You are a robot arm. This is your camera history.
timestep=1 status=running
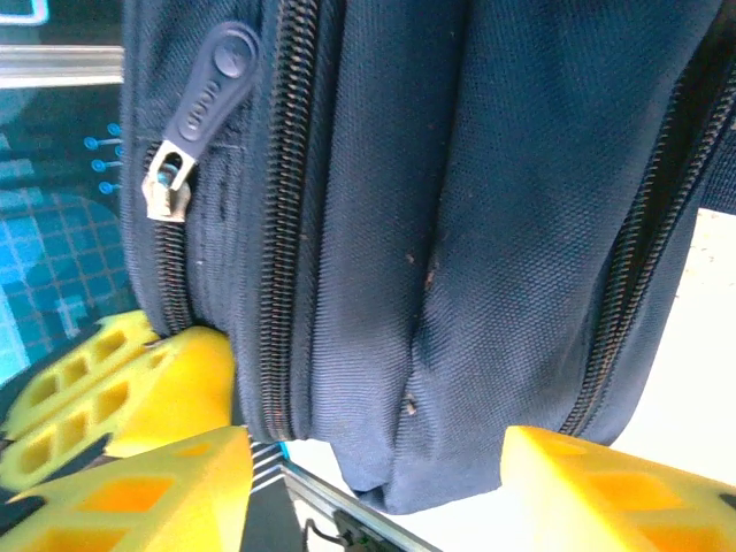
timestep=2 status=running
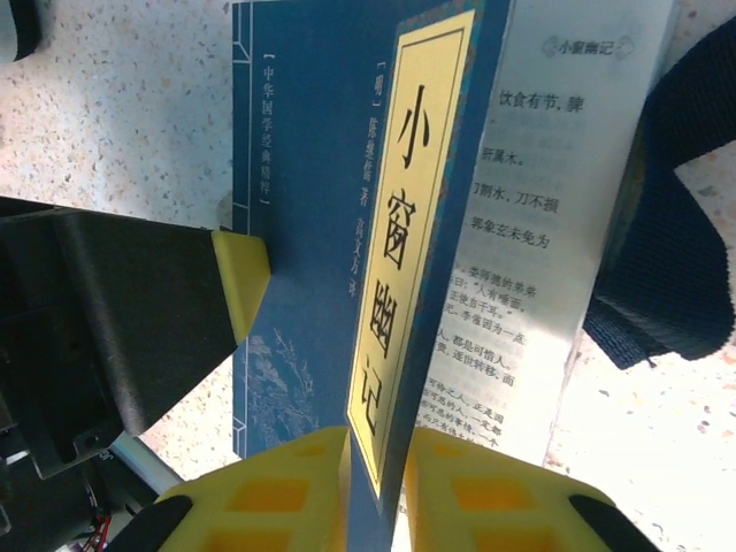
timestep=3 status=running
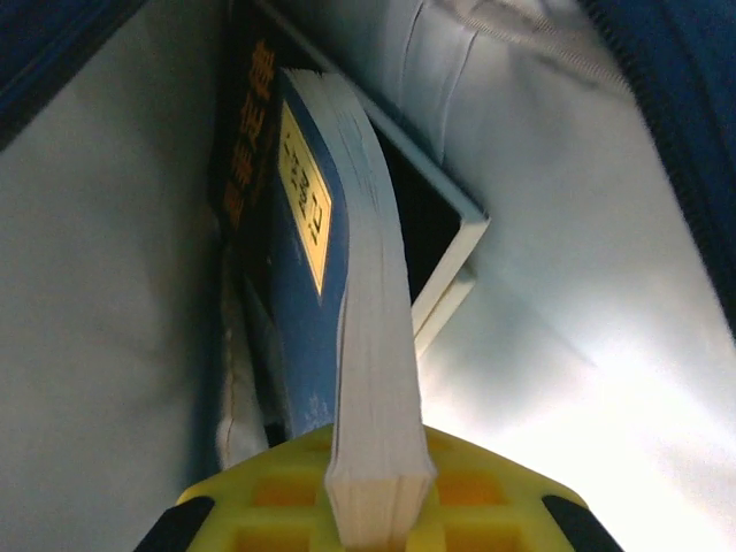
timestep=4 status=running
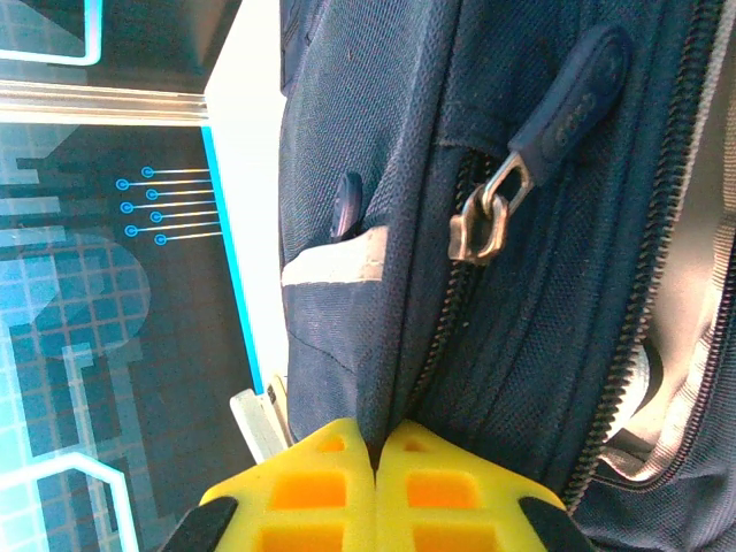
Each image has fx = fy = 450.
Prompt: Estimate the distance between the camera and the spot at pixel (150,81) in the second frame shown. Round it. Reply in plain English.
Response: Judging by eye, the spot at pixel (150,81) in the second frame shown is 7 inches from the camera.

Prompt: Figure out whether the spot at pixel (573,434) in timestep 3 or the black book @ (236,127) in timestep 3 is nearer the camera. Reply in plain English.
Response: The black book @ (236,127) in timestep 3 and the spot at pixel (573,434) in timestep 3 differ in depth, and the closer of them is the spot at pixel (573,434) in timestep 3.

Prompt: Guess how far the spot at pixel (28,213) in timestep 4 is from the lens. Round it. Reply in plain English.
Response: The scene depth at the spot at pixel (28,213) in timestep 4 is 24 inches.

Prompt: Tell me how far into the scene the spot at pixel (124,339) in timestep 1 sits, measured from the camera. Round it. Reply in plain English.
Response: Seen from the camera, the spot at pixel (124,339) in timestep 1 lies at a depth of 6 inches.

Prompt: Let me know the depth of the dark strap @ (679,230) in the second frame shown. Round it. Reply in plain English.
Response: Relative to the camera, the dark strap @ (679,230) in the second frame shown sits at a depth of 4 inches.

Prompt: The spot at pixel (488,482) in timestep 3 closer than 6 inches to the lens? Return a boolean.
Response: true

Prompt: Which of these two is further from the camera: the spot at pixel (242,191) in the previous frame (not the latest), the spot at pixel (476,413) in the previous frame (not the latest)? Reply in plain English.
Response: Out of the spot at pixel (242,191) in the previous frame (not the latest) and the spot at pixel (476,413) in the previous frame (not the latest), the one further from the camera is the spot at pixel (242,191) in the previous frame (not the latest).

